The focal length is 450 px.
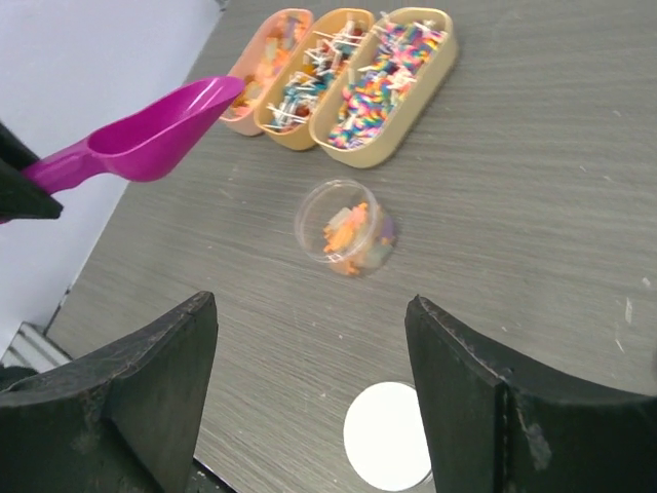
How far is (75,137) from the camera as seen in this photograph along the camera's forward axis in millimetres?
740

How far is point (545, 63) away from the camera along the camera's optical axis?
0.435 m

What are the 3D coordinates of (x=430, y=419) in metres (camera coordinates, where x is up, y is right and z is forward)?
(-0.045, 0.027, 0.116)

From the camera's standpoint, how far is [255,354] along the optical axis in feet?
1.543

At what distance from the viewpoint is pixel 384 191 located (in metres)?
0.470

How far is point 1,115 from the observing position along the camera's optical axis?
65.0cm

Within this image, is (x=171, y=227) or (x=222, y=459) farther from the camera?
(x=171, y=227)

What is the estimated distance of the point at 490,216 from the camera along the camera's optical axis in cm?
40.1

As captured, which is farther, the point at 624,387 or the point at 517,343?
the point at 517,343

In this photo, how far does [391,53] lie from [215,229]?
0.306 m

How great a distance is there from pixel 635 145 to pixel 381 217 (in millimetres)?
216

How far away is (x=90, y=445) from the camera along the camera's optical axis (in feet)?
0.214

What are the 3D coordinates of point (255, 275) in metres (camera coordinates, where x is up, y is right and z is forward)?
(-0.034, -0.086, 0.516)

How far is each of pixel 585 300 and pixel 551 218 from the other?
0.245 feet

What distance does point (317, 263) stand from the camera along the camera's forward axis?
47.7cm

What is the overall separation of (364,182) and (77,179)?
282mm

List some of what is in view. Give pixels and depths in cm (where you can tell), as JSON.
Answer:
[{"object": "small clear cup", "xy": [345, 237]}, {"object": "magenta scoop", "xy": [147, 138]}, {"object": "round white lid", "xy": [388, 437], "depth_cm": 35.6}]
